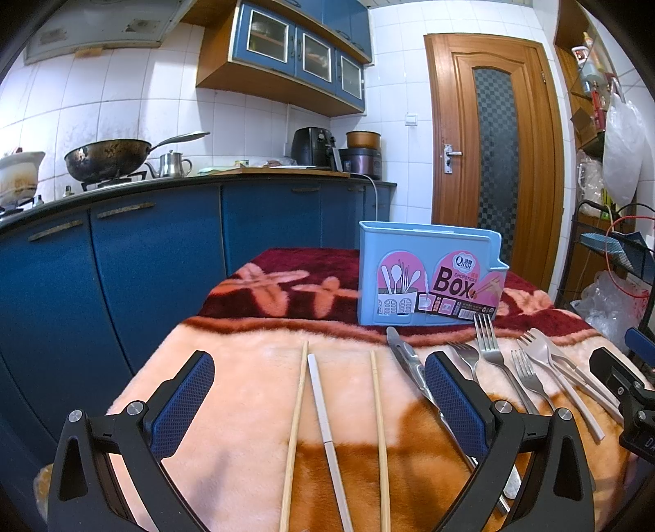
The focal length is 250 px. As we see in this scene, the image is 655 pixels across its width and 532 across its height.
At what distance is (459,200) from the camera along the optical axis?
50.14 inches

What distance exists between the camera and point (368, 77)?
1.376 m

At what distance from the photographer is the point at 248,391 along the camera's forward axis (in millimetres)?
176

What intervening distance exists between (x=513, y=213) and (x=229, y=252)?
1484 mm

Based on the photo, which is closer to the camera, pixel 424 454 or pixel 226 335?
pixel 424 454

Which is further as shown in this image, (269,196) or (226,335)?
(269,196)

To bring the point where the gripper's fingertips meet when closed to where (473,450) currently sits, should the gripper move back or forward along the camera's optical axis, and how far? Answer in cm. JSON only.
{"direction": "back", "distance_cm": 7.4}

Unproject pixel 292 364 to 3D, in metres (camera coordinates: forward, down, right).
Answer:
(0.206, 0.072, -0.025)

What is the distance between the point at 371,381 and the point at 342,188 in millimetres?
1068

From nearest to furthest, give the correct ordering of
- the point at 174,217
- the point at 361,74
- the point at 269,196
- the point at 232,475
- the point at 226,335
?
the point at 232,475
the point at 226,335
the point at 174,217
the point at 269,196
the point at 361,74

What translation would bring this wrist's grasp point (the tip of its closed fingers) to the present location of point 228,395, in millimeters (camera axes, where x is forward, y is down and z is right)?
(39, 53, -71)

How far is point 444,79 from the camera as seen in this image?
103.1 centimetres

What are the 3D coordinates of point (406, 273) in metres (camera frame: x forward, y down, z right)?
(0.252, -0.006, 0.087)

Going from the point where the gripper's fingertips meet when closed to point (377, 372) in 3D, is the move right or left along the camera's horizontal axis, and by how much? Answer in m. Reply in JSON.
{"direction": "right", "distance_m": 0.045}

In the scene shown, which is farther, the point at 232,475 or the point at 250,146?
the point at 250,146

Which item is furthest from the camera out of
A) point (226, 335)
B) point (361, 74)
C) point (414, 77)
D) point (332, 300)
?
point (361, 74)

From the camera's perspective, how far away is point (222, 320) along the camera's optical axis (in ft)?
0.894

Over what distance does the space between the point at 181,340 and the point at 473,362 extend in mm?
284

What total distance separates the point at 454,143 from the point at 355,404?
153.5 centimetres

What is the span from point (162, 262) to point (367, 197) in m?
1.087

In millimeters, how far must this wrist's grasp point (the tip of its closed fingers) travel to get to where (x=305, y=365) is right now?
85

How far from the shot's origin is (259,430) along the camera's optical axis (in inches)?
5.59

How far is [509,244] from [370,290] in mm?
1424

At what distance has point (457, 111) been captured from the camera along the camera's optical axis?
108.3 centimetres

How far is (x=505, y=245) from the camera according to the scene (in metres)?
1.208

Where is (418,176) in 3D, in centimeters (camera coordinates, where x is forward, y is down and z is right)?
(145.1, -66.9, 62.6)

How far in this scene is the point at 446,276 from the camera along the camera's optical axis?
0.817 feet
